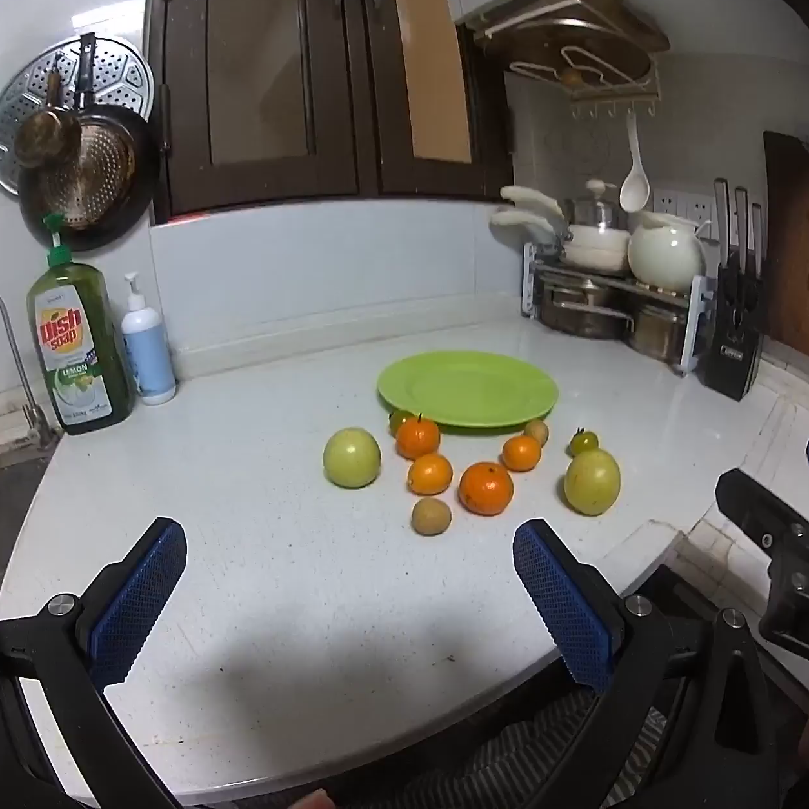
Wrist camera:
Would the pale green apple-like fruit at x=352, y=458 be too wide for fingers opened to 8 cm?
Nope.
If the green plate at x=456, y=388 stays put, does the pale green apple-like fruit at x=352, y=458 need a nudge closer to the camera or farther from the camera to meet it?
Farther.
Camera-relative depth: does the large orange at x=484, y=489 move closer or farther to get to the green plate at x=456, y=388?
Farther.
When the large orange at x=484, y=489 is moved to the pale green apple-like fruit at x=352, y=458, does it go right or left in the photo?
Left.
